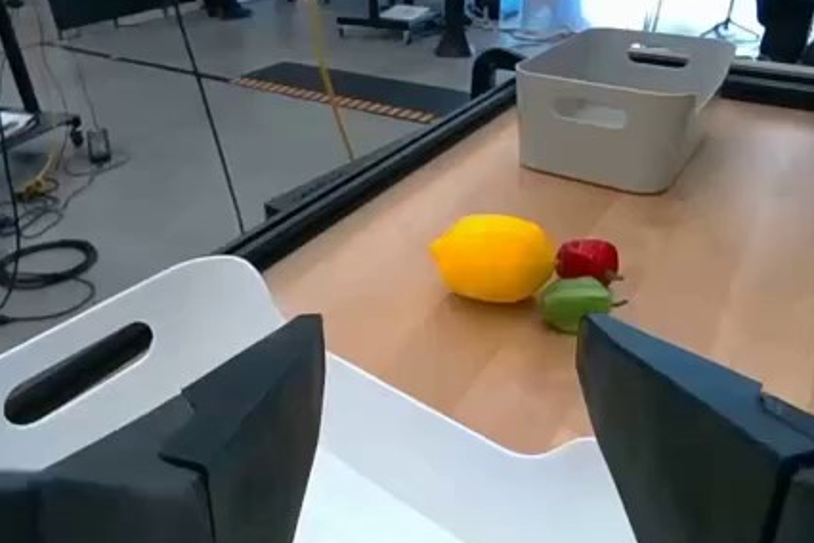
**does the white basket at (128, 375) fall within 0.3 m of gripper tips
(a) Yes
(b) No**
a

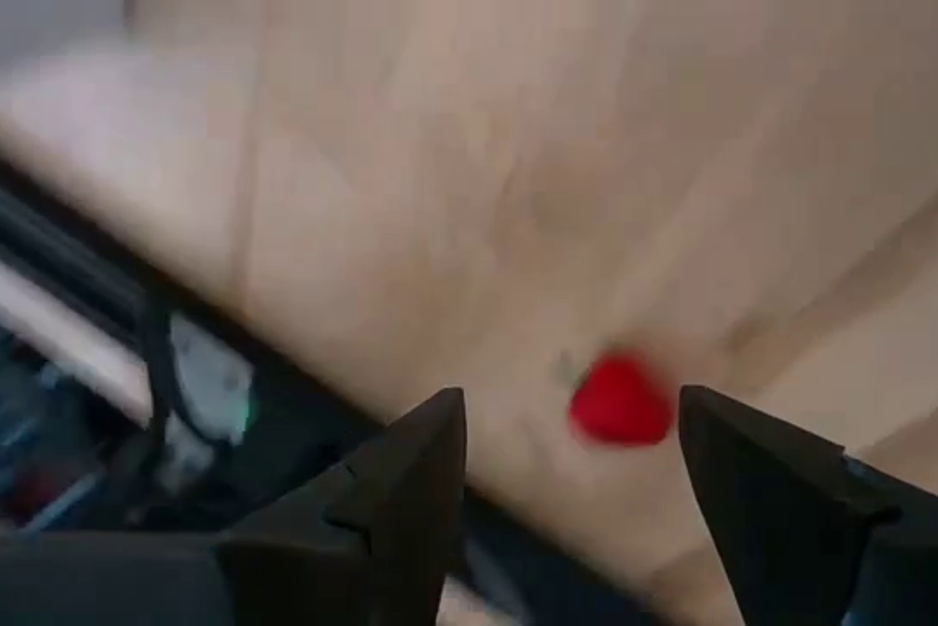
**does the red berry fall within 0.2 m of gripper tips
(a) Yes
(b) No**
a

